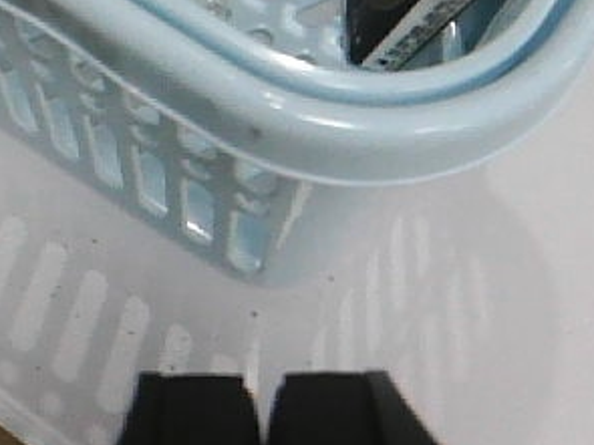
From where this photo was taken, how far away is the surface at column 158, row 158? Tell me briefly.
Answer:
It's 306mm away.
If I'm looking through this camera, how far away is the surface at column 568, row 433? Tell me briefly.
Answer:
The depth is 374mm.
What's the distance from my viewpoint to the surface at column 172, row 93? Tell me briefly.
Answer:
I'd say 204mm.
Give me the range from the camera to the surface at column 57, row 337. Tell me briefly.
Answer:
Somewhere near 360mm.
So how far away from us is the surface at column 435, row 345 in this picture? Tell me briefly.
Answer:
Looks like 380mm.
Give me the depth of the surface at column 305, row 204. Tell me briefly.
Answer:
Roughly 277mm from the viewpoint.
